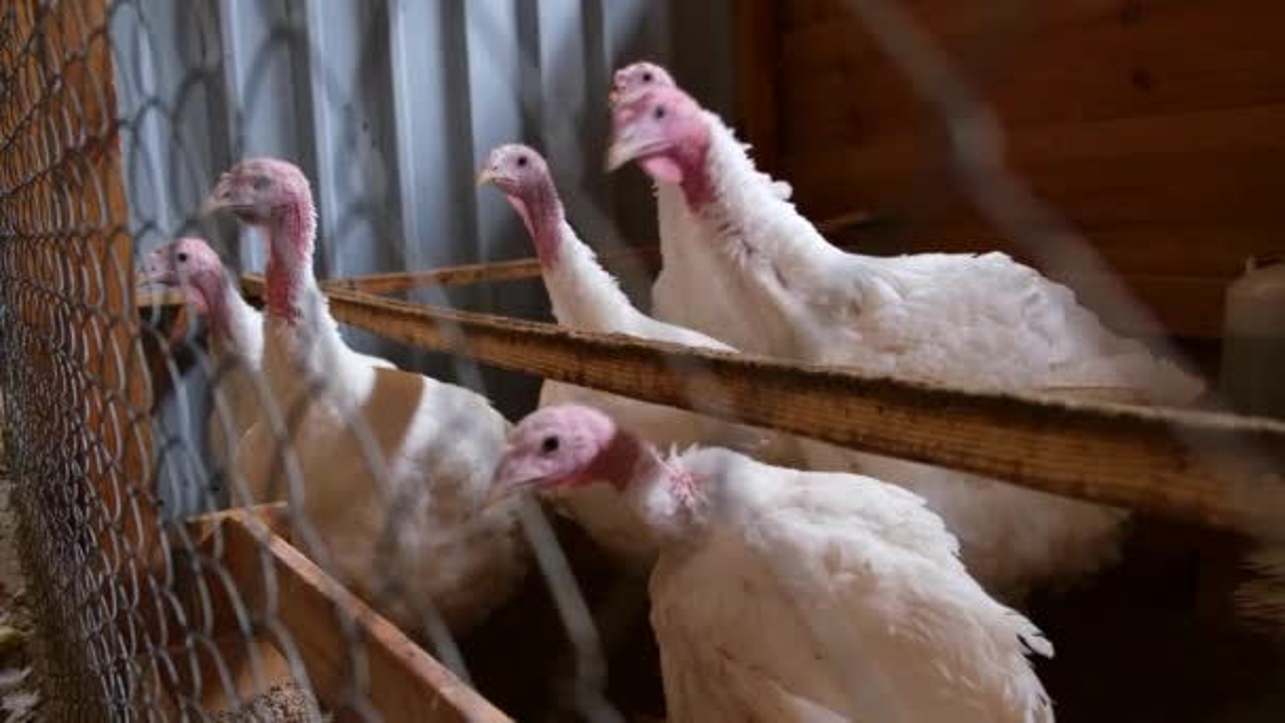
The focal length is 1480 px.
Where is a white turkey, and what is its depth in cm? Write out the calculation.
Pixel: (892, 332)
Edge pixels: (613, 113), (1121, 514)
Size in pixels = √((1121 - 613)² + (514 - 113)²) = 647 px
True size ≈ 73.0 cm
Depth = focal length × true size / size in pixels = 1480 × 73.0 / 647 = 167.0 cm
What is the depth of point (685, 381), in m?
0.953
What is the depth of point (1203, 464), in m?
0.767
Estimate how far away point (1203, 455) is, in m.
0.766
